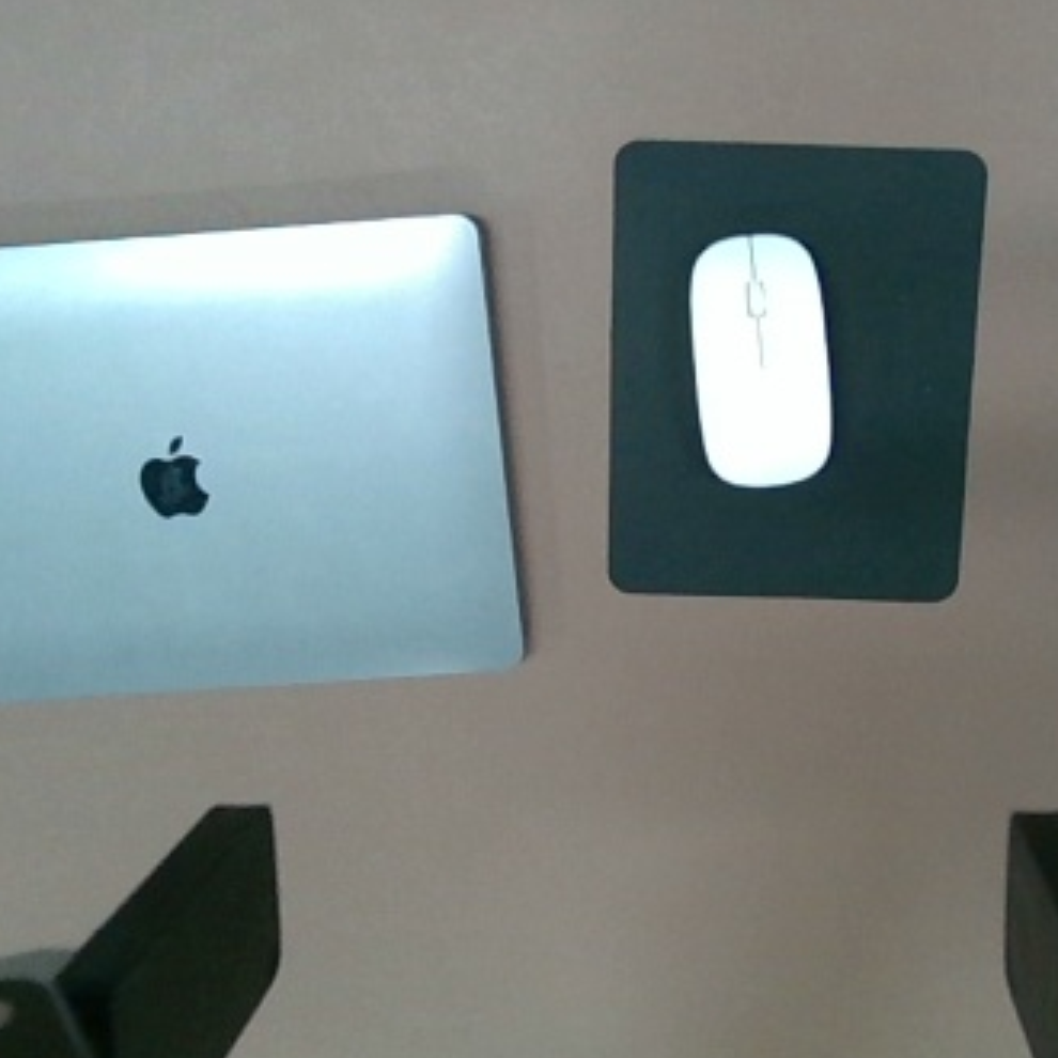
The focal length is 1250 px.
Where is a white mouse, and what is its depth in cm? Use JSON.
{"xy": [755, 293], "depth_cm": 53.5}
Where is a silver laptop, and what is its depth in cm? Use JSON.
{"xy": [155, 463], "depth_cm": 56.3}
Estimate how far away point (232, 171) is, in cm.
54.6
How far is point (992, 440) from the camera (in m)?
0.57
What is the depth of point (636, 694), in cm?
59.7
